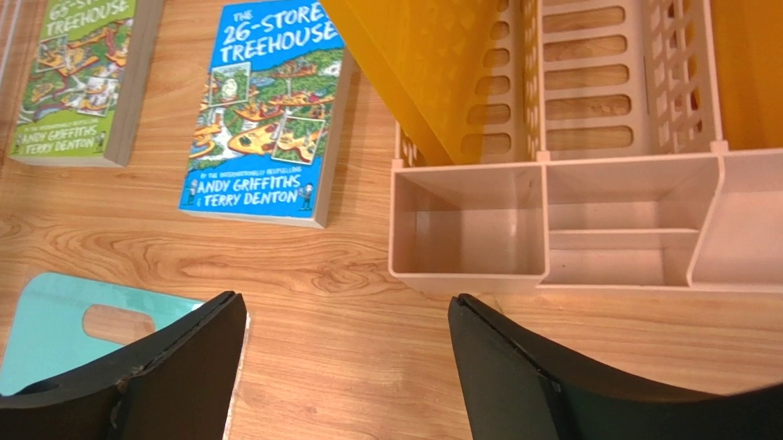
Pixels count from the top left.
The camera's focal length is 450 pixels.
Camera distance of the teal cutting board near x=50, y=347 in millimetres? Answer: 420 millimeters
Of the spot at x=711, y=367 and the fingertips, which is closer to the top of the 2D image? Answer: The fingertips
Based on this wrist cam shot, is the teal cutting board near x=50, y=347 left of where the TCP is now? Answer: Yes
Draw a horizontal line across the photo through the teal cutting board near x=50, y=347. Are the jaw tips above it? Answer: Yes
